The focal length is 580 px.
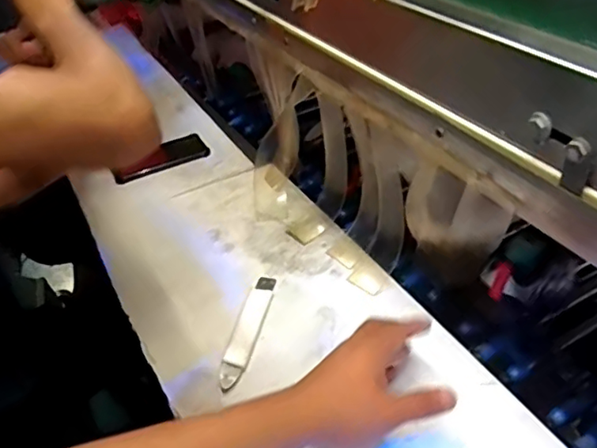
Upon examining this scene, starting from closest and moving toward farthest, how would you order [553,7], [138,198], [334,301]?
[334,301] → [138,198] → [553,7]

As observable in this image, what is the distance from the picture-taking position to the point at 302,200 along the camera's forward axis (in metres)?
0.860

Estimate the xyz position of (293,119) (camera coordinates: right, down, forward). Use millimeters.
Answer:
(-6, -143, 803)

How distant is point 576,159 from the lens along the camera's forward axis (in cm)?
40.7

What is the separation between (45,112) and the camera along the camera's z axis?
512 mm

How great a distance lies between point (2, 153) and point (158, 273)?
286 millimetres

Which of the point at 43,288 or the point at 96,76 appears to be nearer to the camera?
the point at 96,76

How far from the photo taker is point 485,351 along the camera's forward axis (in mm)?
665

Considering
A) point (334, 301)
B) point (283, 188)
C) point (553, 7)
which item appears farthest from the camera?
point (553, 7)

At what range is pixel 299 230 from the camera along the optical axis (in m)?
0.799

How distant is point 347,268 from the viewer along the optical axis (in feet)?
2.421

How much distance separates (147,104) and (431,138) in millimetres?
275

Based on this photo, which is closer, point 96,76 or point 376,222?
point 96,76

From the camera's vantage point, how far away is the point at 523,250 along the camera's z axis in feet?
2.030

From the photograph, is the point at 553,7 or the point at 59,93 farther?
the point at 553,7

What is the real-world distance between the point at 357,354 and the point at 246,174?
48.8 centimetres

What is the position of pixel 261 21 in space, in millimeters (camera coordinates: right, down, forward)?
(-52, -281, 814)

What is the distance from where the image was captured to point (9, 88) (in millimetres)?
491

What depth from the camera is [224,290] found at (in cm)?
73.5

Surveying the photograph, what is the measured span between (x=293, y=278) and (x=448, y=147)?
0.278 m

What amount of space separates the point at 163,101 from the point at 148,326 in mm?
602

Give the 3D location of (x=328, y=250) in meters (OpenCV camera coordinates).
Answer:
(0.040, 0.035, 0.768)

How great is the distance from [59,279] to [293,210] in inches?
61.24
